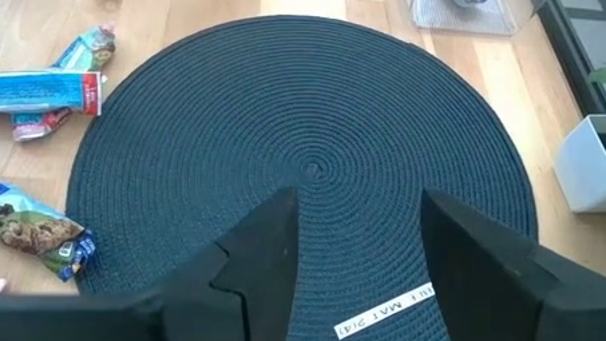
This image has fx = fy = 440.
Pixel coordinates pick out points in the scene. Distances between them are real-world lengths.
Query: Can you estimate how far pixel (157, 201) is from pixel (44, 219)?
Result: Approximately 7.5 cm
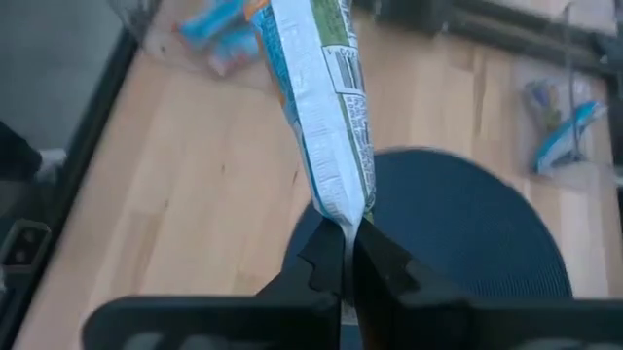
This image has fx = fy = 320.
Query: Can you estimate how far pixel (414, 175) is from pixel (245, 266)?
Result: Approximately 24.3 cm
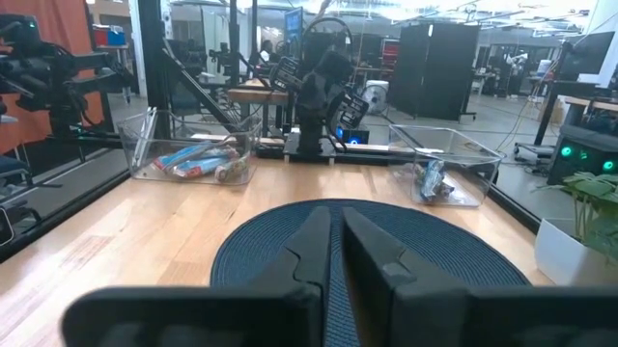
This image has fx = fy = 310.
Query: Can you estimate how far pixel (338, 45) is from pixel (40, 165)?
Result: Approximately 309.5 cm
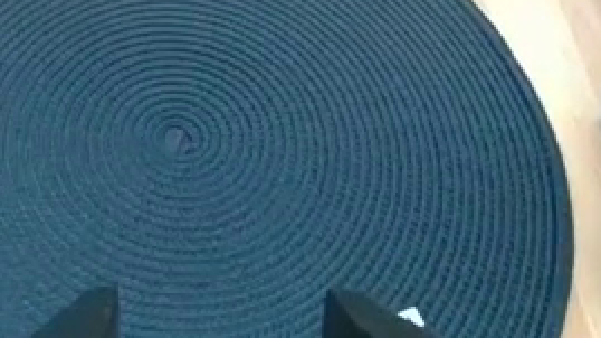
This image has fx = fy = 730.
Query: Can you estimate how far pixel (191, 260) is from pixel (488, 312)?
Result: Approximately 13.8 cm
